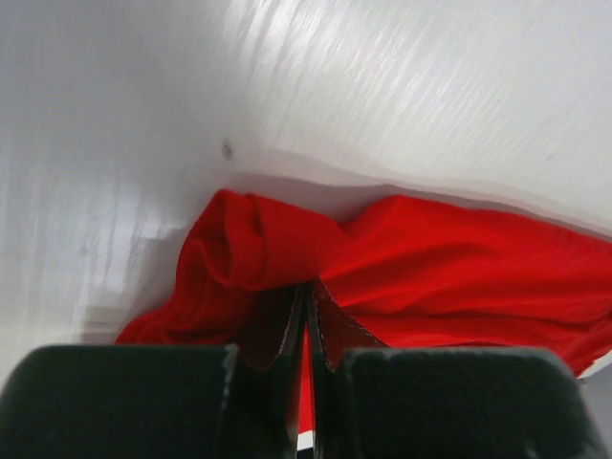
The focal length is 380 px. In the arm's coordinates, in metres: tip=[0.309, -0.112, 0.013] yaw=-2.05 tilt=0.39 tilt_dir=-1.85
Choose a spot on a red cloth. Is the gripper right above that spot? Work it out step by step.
Red cloth: pixel (430, 273)
Going straight down, the gripper lands at: (301, 273)
Gap right in the picture: about 0.055 m
Gap up in the picture: about -0.009 m
Picture right, in the arm's axes = (cos(yaw), sin(yaw)) = (cos(-2.05), sin(-2.05)) = (-0.461, -0.887)
Picture up, in the arm's axes = (-sin(yaw), cos(yaw)) = (0.887, -0.461)
Move = gap right * picture right + gap up * picture up = 0.055 * (-0.461, -0.887) + (-0.009) * (0.887, -0.461) = (-0.033, -0.045) m
Goal = tip + move = (0.309, -0.112) + (-0.033, -0.045) = (0.276, -0.157) m
Length of the move = sqrt((-0.033)^2 + (-0.045)^2) = 0.056 m
Lined up (within 0.02 m)? 0.056 >= 0.02, so no
